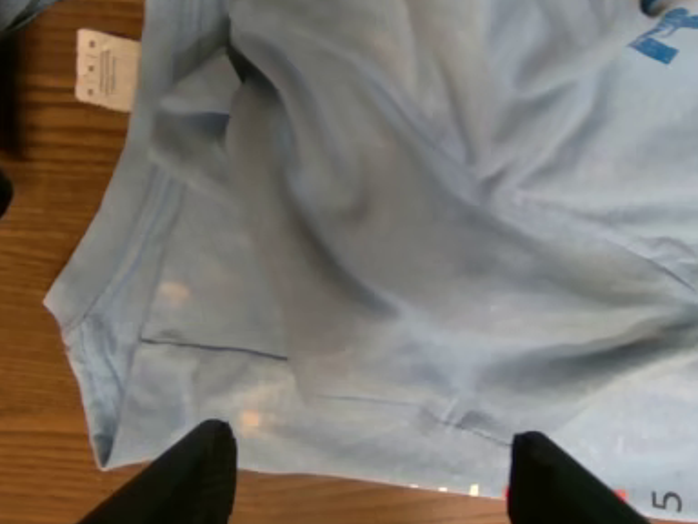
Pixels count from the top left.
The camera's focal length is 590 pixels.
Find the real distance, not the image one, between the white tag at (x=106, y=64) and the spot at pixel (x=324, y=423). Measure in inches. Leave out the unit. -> 6.9
